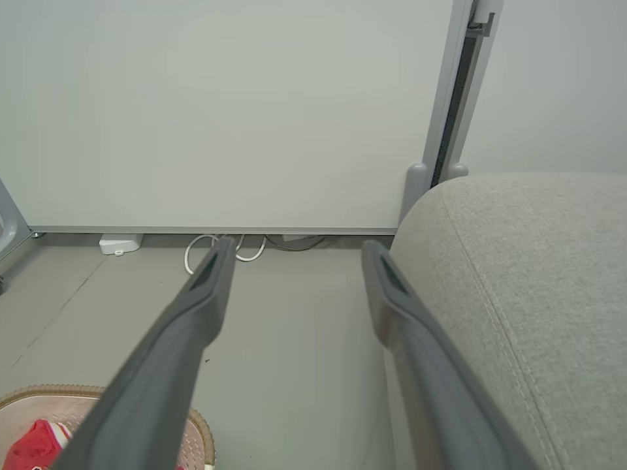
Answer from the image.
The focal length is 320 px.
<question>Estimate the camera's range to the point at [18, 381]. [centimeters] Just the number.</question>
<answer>51.5</answer>
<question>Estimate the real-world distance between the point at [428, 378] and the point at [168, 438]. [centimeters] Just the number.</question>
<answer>5.3</answer>
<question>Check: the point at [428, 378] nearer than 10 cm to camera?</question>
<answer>Yes.</answer>
